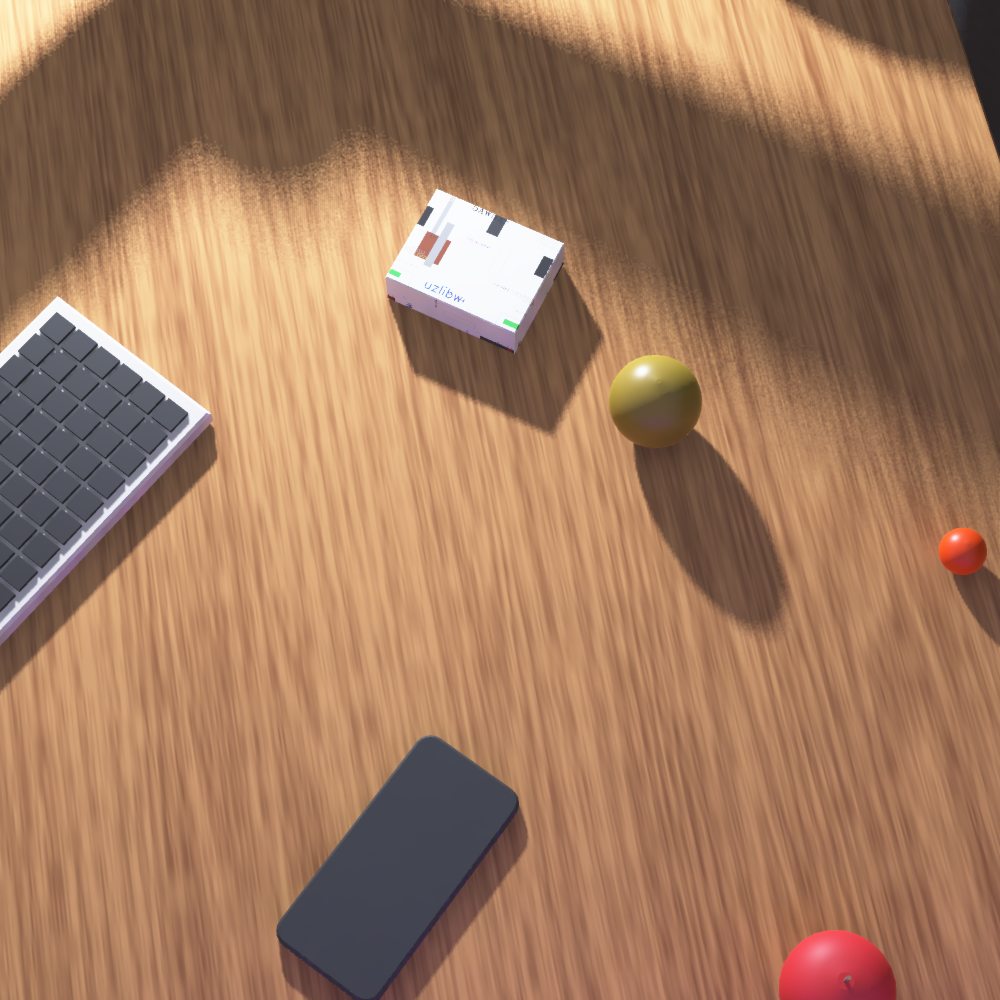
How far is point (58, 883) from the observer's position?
1148mm

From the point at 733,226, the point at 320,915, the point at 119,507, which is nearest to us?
the point at 320,915

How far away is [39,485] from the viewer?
1226 millimetres

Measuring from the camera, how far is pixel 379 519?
1.233m

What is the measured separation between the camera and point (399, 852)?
3.762 ft

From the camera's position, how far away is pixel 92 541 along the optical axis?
121.8 centimetres

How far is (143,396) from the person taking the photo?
1.246 metres

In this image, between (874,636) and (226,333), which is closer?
(874,636)

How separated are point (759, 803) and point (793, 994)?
0.124m

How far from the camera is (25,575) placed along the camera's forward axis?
1.201 meters

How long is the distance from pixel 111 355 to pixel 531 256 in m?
0.269

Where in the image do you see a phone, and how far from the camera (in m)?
(397,869), 1.143 m

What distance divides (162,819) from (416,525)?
0.759ft

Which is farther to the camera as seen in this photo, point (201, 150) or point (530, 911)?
point (201, 150)

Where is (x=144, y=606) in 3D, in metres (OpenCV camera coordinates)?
(-0.213, 0.064, 1.212)

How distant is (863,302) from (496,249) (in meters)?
0.237

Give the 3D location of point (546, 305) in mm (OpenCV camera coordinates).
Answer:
(30, -124, 1289)

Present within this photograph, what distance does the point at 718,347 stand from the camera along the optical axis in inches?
50.32
